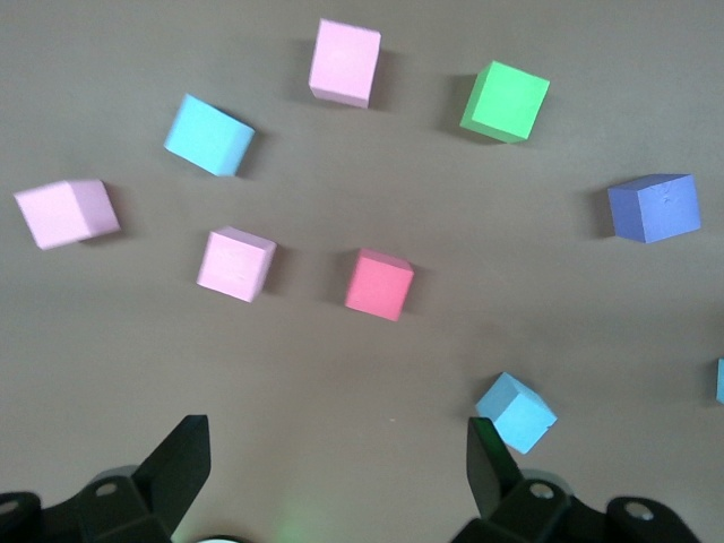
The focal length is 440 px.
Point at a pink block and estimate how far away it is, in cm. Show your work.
Pixel: (347, 50)
Opposite edges: (314, 57), (375, 70)
Apparent size = √((375 - 314)² + (70 - 57)²) = 62 px
Actual size ≈ 6.1 cm
Distance from the camera = focal length × actual size / apparent size = 440 × 6.1 / 62 = 43.3 cm
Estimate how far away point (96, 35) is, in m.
0.481
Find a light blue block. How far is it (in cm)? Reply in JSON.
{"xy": [522, 417], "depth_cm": 52.2}
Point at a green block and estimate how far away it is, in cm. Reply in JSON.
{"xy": [506, 96], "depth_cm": 44.0}
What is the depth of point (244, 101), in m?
0.497
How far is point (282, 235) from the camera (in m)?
0.532
